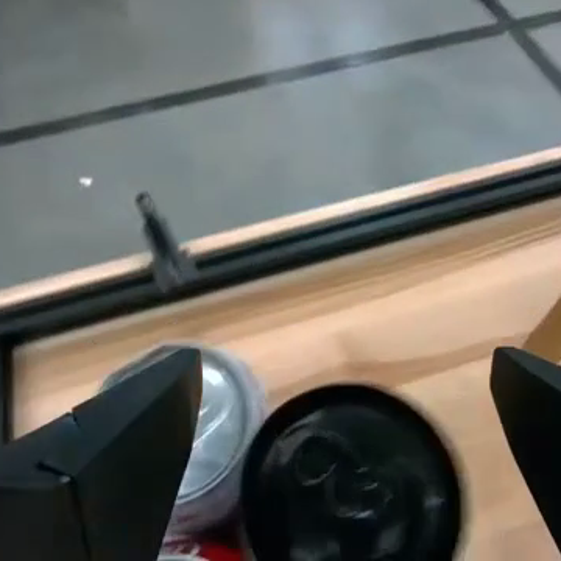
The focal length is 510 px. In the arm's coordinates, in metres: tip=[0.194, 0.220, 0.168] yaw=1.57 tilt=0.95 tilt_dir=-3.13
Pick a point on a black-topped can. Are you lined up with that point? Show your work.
Black-topped can: at (346, 477)
Where the gripper would land, going straight down: (344, 430)
Offset right in the image ≈ 0.000 m
Offset up in the image ≈ -0.012 m
Image right, in the arm's axes = (cos(yaw), sin(yaw)) = (cos(1.57), sin(1.57)) = (0.001, 1.000)
Image up, in the arm's axes = (-sin(yaw), cos(yaw)) = (-1.000, 0.001)
Move = offset right * image right + offset up * image up = 0.000 * (0.001, 1.000) + (-0.012) * (-1.000, 0.001) = (0.012, 0.000) m
Goal = tip + move = (0.194, 0.220) + (0.012, 0.000) = (0.206, 0.220) m
Distance to move = sqrt(0.012^2 + 0.000^2) = 0.012 m
Lined up (within 0.02 m)? 0.012 < 0.02, so yes
